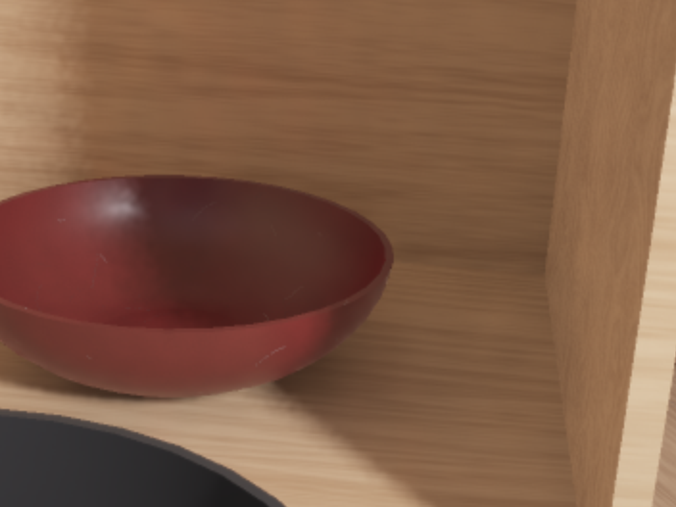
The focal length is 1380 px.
[request] What's the z-distance of the bowl at (x=169, y=281) from the camera? [m] Tell me briefly.
[reply] 0.579 metres, roughly.
[request] How much distance separates the camera from the point at (x=185, y=246)? [m] Tell me briefly.
[reply] Roughly 0.589 metres from the viewpoint.
[request] Tell me whether the point at (x=6, y=173) is closer to the camera than the point at (x=298, y=467). Yes or no?
[reply] No
[request] Say which is more distant from the camera: the point at (x=323, y=484) or the point at (x=663, y=121). Answer in a sentence.
[reply] The more distant is the point at (x=323, y=484).
[request] camera to the point at (x=373, y=379) distance pls
[m] Tell me briefly.
[reply] Approximately 0.522 metres.
[request] From the bowl at (x=169, y=281), how far is the point at (x=6, y=173)? [m] Answer in a sentence.
[reply] I get 0.112 metres.
